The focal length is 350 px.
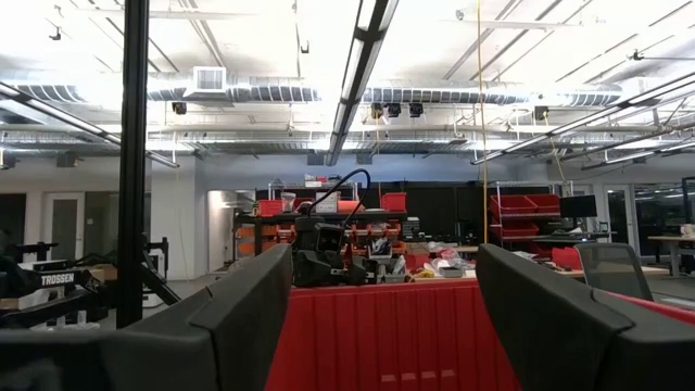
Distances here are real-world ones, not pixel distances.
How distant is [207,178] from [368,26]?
14.214 feet

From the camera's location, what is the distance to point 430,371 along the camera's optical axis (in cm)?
55.2

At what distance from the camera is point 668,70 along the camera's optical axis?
4089 mm

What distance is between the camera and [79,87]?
154.29 inches

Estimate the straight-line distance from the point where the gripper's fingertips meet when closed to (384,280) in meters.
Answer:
2.242

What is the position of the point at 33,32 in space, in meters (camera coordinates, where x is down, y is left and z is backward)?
(-1.600, 3.058, -3.365)

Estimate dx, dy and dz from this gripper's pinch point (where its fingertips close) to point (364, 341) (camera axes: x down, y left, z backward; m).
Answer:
(0.207, -0.014, -0.439)

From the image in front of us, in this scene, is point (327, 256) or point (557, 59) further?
point (557, 59)

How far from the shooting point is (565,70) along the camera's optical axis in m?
4.119

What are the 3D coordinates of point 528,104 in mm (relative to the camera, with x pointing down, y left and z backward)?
(-1147, -2224, -4317)

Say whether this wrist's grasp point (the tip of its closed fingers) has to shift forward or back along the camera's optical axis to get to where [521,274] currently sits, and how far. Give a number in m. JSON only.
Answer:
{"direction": "back", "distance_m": 0.028}

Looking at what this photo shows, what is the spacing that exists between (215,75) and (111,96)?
133.1cm

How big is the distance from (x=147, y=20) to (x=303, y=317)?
698 mm

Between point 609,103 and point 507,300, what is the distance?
17.572ft

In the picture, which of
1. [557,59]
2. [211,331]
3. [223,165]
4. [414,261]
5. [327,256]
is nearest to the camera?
[211,331]

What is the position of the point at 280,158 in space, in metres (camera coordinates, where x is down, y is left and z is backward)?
(-0.643, 1.117, -5.742)

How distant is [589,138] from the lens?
522.1cm

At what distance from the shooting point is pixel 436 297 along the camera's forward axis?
0.572m

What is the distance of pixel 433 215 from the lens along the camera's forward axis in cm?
496.0

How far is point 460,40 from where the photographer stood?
11.787ft

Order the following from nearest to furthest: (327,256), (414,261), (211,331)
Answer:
(211,331), (327,256), (414,261)

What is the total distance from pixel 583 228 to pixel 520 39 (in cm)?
239.0

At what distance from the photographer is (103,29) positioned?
3396 mm

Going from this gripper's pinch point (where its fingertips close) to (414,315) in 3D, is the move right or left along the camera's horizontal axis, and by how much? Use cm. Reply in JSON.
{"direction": "right", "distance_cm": 9.5}

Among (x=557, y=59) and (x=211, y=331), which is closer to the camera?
(x=211, y=331)

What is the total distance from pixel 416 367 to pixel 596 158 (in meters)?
6.462

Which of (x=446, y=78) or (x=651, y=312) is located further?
(x=446, y=78)
